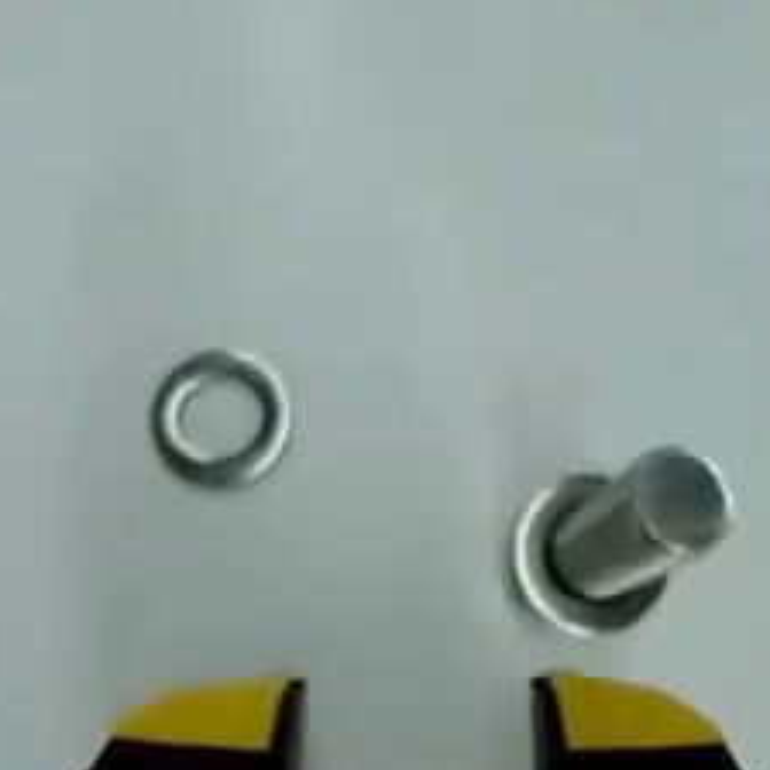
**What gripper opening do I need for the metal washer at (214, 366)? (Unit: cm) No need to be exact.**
4

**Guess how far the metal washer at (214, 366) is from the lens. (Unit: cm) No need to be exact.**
18

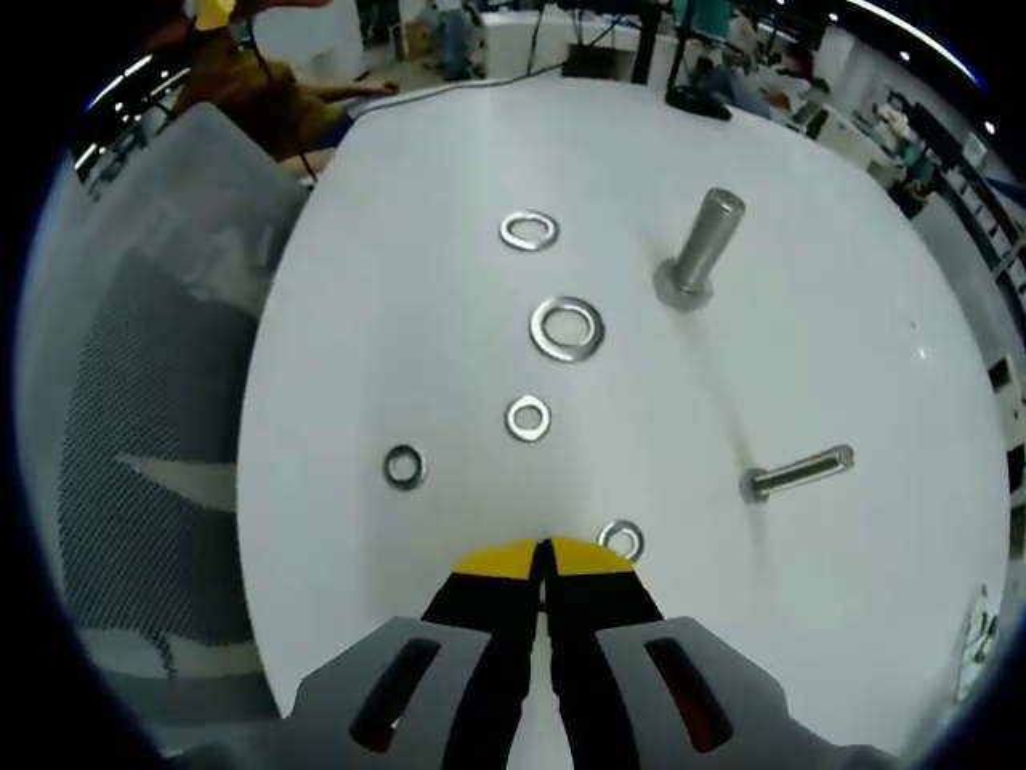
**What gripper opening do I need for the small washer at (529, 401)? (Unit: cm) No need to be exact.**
2

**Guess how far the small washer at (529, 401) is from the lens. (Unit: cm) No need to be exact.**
14

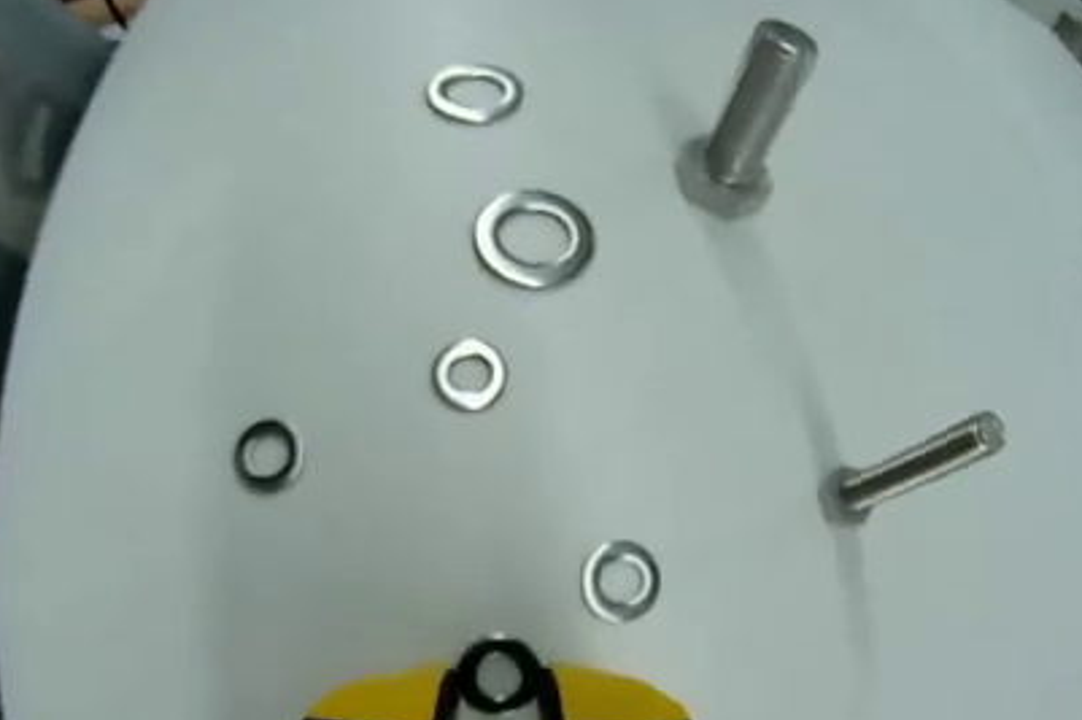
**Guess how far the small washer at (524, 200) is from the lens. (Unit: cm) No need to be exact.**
17

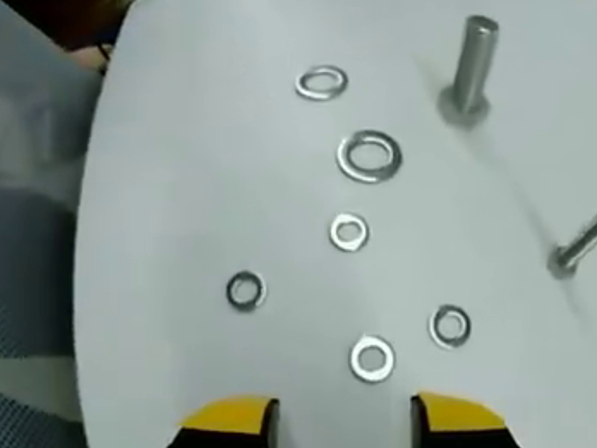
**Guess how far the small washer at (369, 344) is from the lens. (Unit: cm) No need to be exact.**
15

